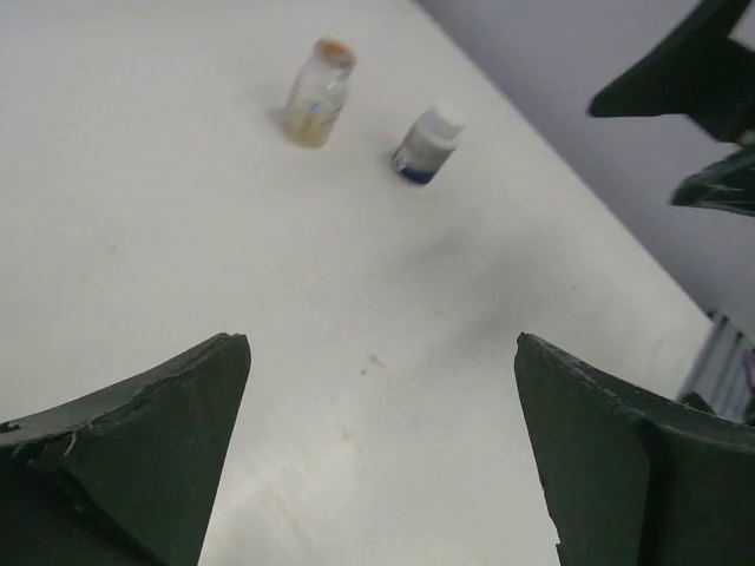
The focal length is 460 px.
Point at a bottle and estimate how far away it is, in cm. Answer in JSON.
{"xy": [321, 87], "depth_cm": 42.1}
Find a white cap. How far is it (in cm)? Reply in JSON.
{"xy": [444, 118], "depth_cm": 45.0}
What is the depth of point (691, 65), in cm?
28.8
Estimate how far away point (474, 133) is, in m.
0.63
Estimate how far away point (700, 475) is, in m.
0.06
